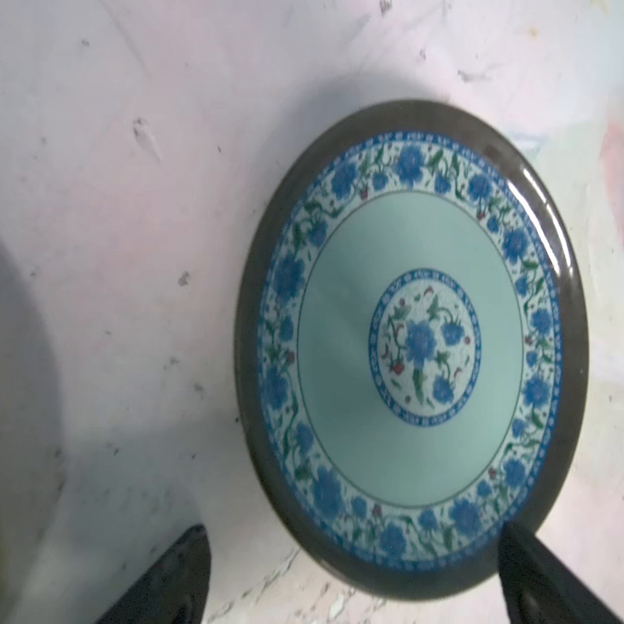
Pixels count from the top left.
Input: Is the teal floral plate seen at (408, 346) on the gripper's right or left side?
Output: right
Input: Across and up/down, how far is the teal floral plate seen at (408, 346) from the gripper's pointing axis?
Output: right 2cm / up 2cm
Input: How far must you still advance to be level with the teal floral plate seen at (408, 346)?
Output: 5cm
